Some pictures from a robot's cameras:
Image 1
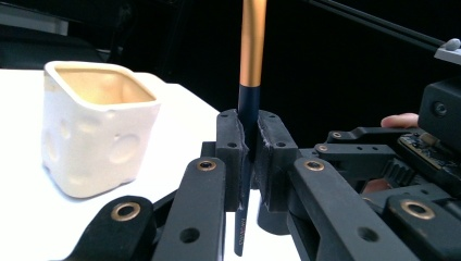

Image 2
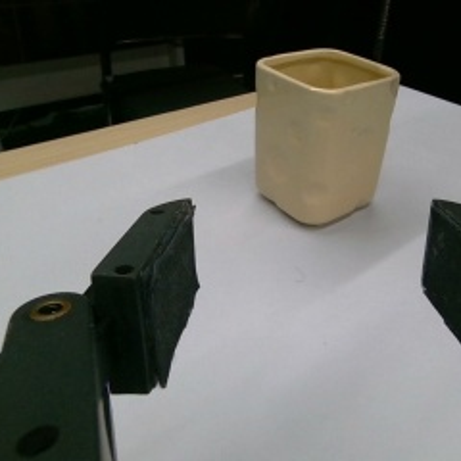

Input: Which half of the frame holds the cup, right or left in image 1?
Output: Left.
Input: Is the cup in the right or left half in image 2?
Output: Right.
